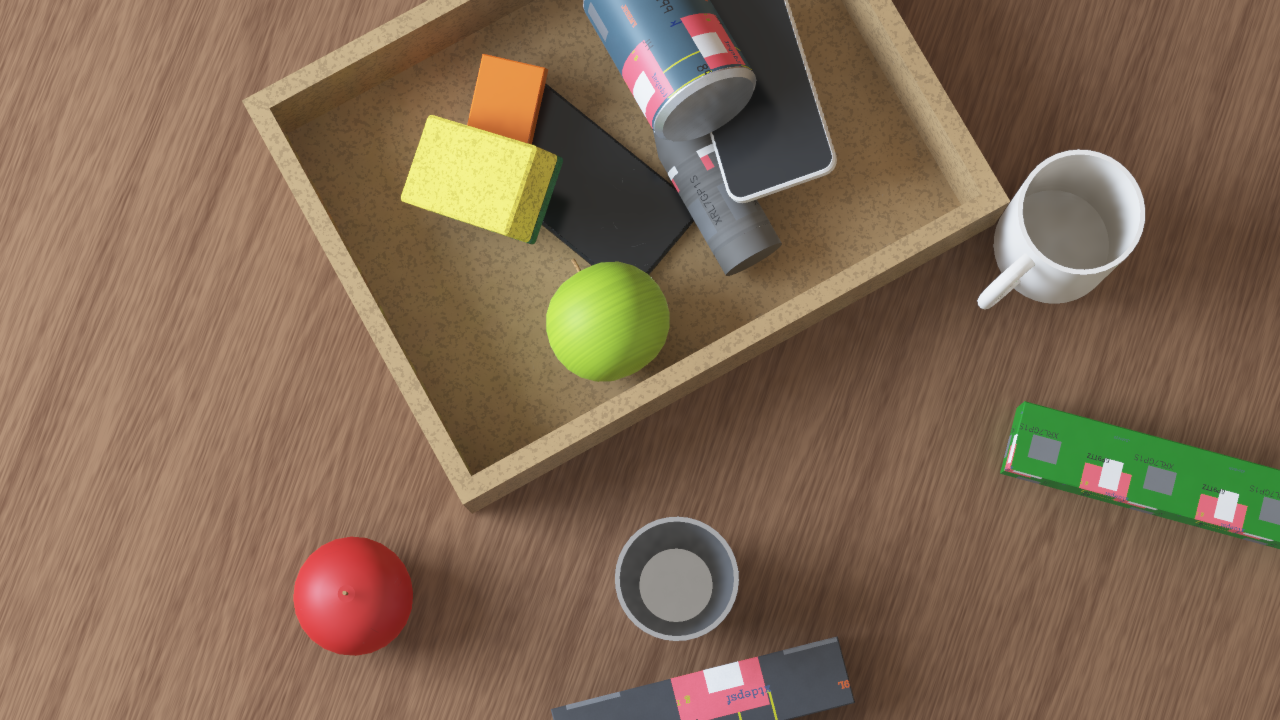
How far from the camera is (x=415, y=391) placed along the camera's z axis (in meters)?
1.529

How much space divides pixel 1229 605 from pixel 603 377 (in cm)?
43.8

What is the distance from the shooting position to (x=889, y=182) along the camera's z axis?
1619mm

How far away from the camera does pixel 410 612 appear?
1554 mm

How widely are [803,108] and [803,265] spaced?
11.1 cm

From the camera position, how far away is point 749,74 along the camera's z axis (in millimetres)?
1533

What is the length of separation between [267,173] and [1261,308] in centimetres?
67.4

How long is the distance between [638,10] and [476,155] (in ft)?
0.455

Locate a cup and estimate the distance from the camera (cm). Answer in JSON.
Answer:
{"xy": [676, 578], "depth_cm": 158.2}

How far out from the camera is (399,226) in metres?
1.618

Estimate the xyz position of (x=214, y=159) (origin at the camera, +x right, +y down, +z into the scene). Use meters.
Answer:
(-0.288, -0.136, 1.629)

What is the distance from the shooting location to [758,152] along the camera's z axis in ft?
5.142

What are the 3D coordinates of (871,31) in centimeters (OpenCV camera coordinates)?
(15.4, -21.9, 160.0)

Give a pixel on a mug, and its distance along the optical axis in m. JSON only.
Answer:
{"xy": [1067, 228], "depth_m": 1.613}

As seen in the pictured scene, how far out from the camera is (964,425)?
5.245ft

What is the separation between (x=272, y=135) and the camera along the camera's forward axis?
155.4 cm
